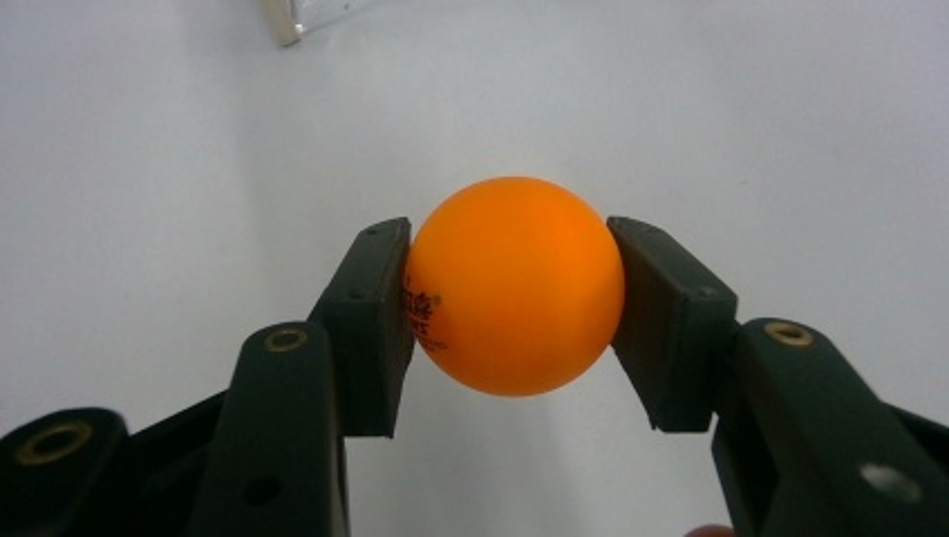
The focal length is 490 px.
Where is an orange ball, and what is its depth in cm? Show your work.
Location: (515, 262)
Edge pixels: (406, 286), (623, 286)
Size in pixels = 623 - 406 = 217 px
Physical size: about 4.1 cm
Distance = focal length * physical size / size in pixels = 490 * 4.1 / 217 = 9.3 cm
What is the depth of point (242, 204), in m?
0.21
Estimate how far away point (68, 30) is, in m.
0.23
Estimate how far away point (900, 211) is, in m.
0.19
